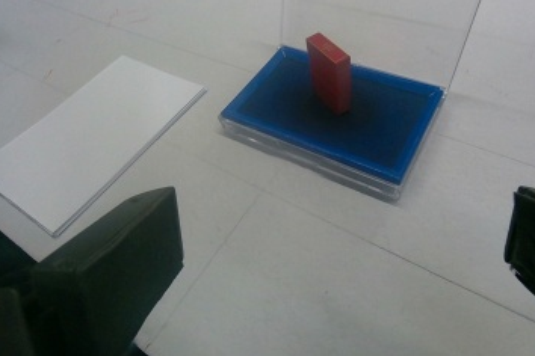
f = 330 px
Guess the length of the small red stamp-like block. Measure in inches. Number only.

1.8

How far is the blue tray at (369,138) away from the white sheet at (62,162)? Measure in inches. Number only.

8.8

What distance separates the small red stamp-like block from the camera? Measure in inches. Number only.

7.3

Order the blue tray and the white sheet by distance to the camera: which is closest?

blue tray

